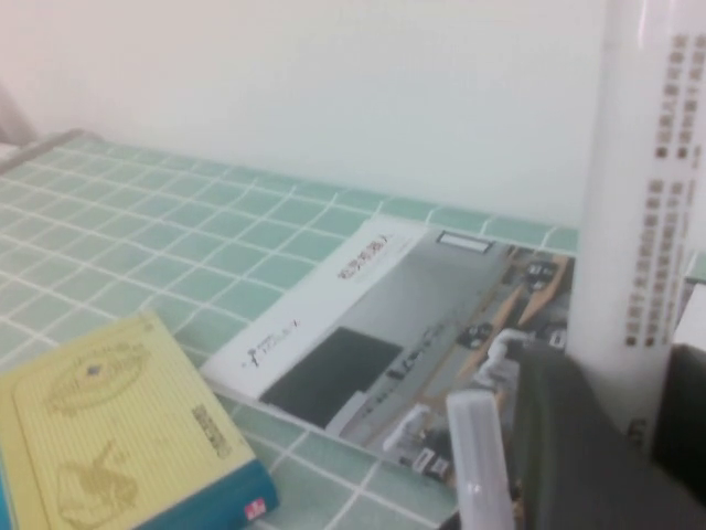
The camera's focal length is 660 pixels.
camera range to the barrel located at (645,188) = 0.09 m.
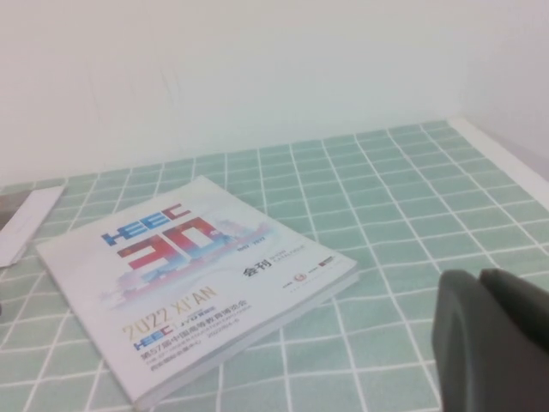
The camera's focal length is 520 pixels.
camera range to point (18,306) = 0.49 m.
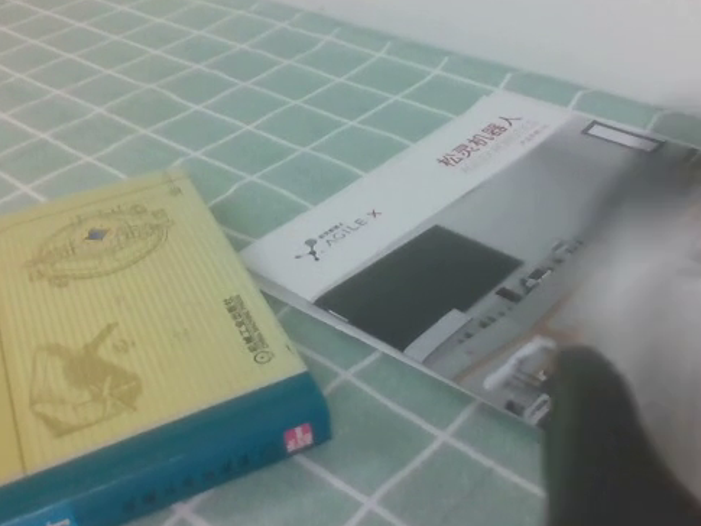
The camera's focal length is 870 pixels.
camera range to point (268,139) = 0.50 m.
